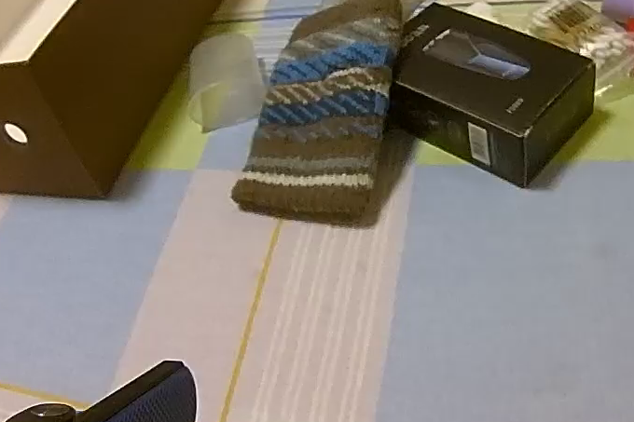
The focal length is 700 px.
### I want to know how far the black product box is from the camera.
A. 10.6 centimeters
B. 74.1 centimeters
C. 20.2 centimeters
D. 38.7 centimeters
D.

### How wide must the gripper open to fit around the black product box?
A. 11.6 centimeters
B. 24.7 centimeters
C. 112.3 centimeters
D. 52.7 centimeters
A.

